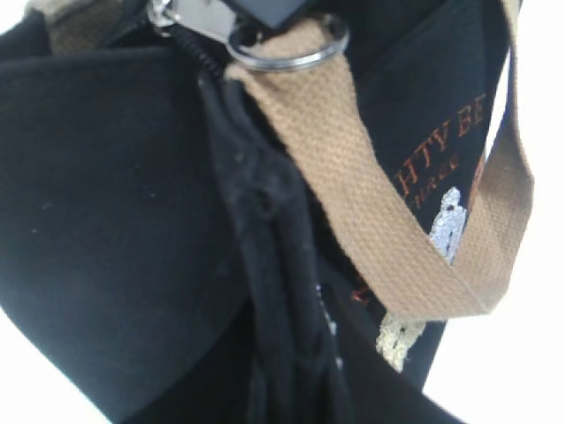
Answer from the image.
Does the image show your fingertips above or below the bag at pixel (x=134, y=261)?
below
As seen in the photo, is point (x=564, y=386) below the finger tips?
yes
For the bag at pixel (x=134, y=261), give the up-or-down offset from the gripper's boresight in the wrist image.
up: 1.8 cm
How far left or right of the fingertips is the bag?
left: 4.3 cm
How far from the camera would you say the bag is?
11.7 cm
